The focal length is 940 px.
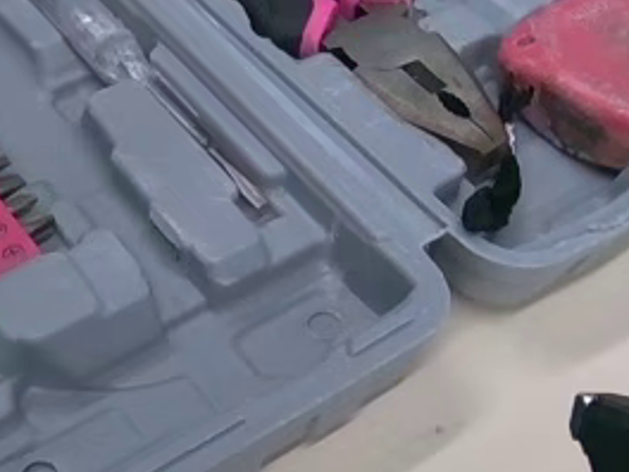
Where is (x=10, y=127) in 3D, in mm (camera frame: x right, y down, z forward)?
(-79, -29, 239)

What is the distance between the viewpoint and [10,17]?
0.263 meters

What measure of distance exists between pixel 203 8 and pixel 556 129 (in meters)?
0.099

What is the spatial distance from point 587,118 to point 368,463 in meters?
0.107

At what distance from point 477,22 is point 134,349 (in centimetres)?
14.0

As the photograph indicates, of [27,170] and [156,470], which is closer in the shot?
[156,470]

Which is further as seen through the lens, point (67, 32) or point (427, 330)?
point (67, 32)

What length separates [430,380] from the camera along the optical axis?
0.686 feet

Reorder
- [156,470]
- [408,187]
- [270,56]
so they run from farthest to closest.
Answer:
[270,56] > [408,187] > [156,470]

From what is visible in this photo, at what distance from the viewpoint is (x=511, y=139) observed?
9.83 inches

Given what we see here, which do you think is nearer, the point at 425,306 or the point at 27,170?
the point at 425,306

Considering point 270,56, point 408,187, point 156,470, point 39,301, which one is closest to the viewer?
point 156,470

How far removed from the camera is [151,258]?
0.214m

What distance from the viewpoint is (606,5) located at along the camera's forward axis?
0.271m

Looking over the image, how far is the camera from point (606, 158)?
247 millimetres

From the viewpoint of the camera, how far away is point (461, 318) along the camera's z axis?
0.222m

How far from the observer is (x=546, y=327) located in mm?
221

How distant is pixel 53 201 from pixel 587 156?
0.437ft

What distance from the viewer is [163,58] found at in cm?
25.0

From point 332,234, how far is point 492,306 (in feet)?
0.134

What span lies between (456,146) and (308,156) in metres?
0.039

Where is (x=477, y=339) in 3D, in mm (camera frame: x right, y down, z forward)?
(36, 23, 218)

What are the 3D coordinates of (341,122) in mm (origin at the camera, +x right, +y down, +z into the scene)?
(6, -28, 237)
